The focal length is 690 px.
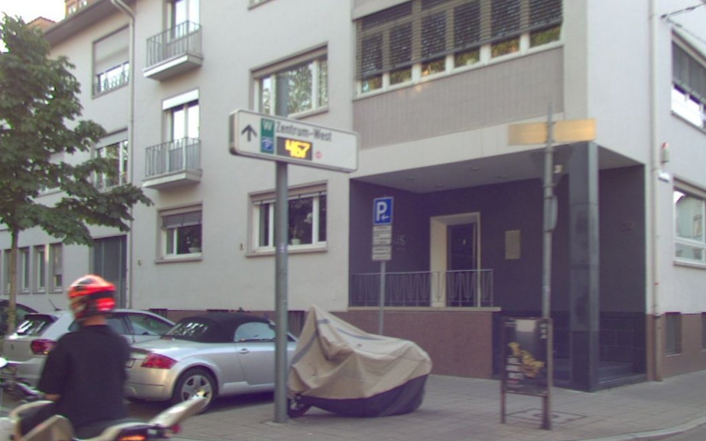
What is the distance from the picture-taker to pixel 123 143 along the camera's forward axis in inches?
867

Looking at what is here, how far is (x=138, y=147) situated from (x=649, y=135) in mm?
14242

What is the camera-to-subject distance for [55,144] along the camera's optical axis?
45.0 feet

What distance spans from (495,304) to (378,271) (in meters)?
2.69

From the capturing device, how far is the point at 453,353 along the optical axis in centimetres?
1272

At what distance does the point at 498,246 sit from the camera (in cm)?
1516

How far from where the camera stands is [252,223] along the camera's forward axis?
17281mm

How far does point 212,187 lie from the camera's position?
1830 centimetres

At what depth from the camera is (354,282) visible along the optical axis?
48.6 feet

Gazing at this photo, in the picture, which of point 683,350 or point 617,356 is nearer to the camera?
point 617,356

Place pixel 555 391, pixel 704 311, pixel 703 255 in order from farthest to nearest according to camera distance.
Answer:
1. pixel 703 255
2. pixel 704 311
3. pixel 555 391

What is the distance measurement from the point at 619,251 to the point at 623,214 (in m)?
0.69

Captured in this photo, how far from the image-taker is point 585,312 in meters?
13.7

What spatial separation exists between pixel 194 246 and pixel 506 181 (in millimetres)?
9044

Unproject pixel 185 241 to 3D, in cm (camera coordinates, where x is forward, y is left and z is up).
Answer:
(2185, 527, -66)

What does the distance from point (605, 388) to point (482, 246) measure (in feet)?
15.8

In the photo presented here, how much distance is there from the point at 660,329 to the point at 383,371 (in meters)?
6.98

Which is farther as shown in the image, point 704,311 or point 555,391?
point 704,311

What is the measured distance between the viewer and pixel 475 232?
634 inches

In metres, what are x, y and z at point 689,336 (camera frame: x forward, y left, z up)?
(14.32, -7.09, -2.39)

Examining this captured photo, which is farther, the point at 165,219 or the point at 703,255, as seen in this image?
the point at 165,219

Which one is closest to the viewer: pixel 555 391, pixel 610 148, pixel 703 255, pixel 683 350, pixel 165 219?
pixel 555 391

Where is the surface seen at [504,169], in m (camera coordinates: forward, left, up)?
(13.91, -3.05, 0.97)
